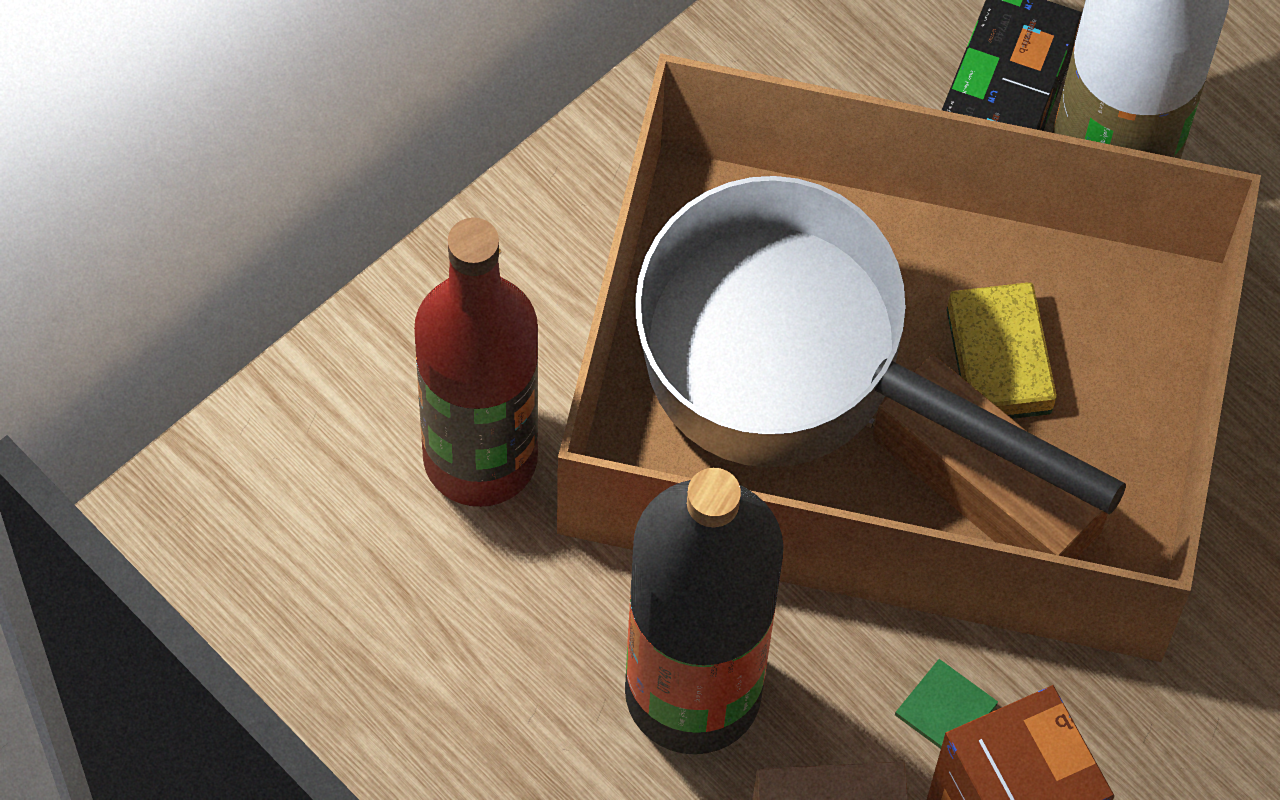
What's the depth to the surface at x=912, y=601? Reply in plain English. -> The surface at x=912, y=601 is at a depth of 2.41 m.
So how far away from us is the bottle near x=477, y=375 in this picture? Reply in plain English. -> Measured from the camera, the bottle near x=477, y=375 is 2.28 m away.
Tell me the distance from the viewpoint to the pot near x=800, y=335. Reply in plain English. -> The pot near x=800, y=335 sits 2.45 m from the camera.
What's the distance to the surface at x=868, y=479 from the camera position? Reply in plain English. -> The depth of the surface at x=868, y=479 is 2.46 m.
From the camera, how far is the surface at x=1100, y=255? Reply in plain English. -> Along the camera's viewing axis, the surface at x=1100, y=255 is 2.54 m out.
